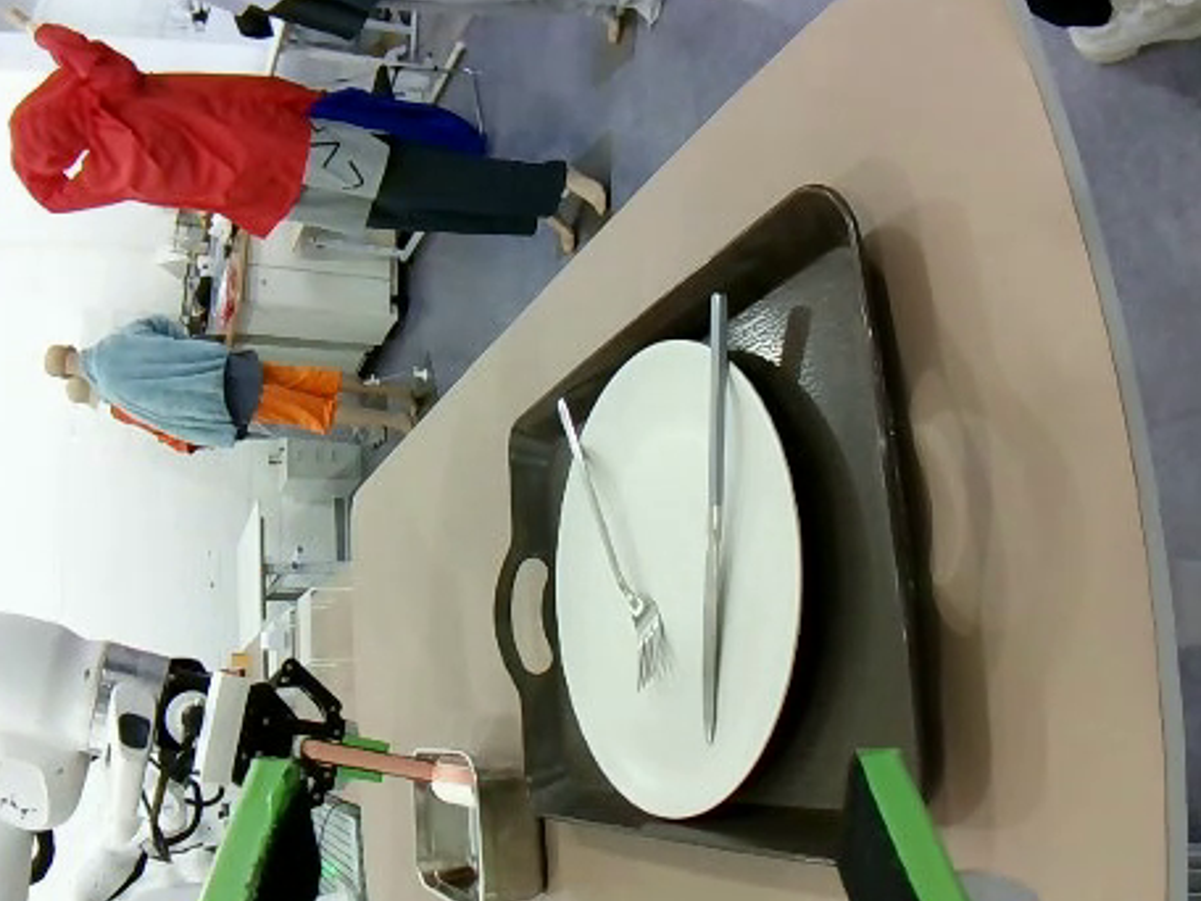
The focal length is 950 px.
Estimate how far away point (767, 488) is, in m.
0.439
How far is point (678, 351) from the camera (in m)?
0.509
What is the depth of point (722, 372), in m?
0.463
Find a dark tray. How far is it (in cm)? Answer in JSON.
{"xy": [809, 317], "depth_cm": 44.1}
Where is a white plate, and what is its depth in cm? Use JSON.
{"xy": [643, 430], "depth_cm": 55.1}
